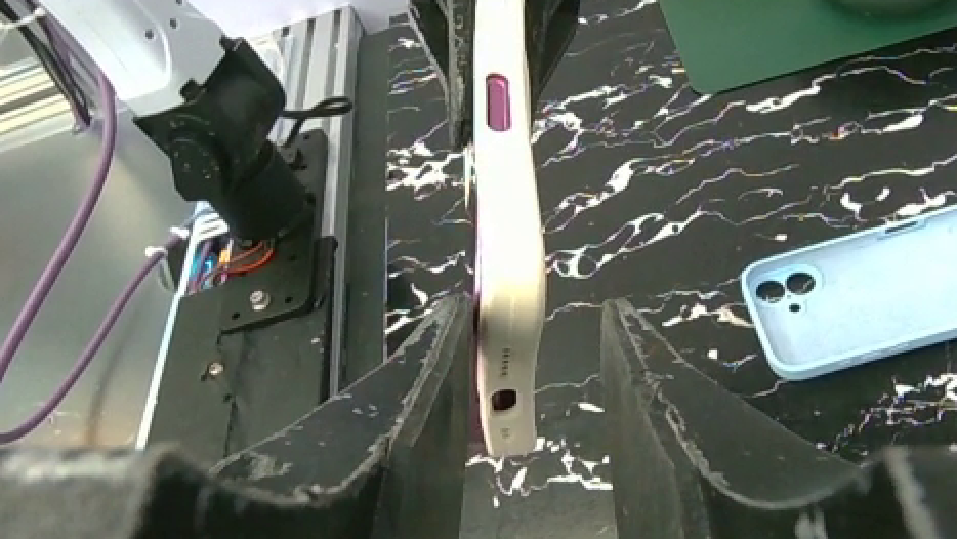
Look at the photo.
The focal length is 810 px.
The lateral move that lines the hand up with the light blue empty case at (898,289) is 0.195 meters right.
